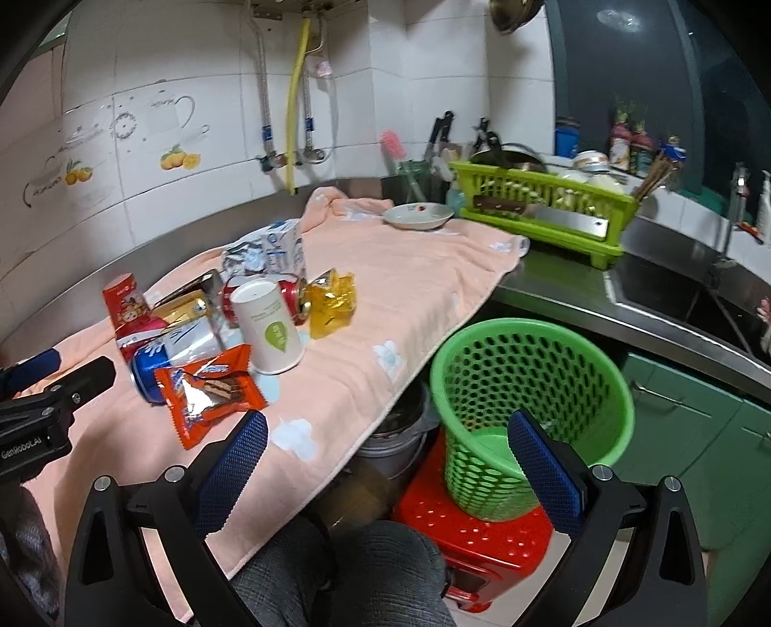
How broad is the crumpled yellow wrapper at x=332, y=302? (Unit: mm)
58
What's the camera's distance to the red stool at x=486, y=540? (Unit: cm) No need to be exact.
36
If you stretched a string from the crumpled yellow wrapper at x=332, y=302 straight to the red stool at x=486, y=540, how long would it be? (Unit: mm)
432
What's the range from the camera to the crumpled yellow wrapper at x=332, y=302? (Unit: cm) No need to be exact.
34
